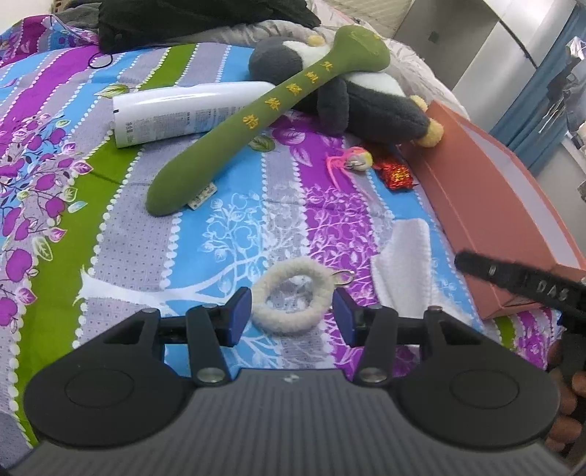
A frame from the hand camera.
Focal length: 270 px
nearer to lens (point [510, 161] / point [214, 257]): point [214, 257]
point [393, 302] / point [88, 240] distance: 25.1 centimetres
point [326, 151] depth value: 35.8 centimetres
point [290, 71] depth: 34.0 centimetres
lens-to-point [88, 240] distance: 16.5 centimetres
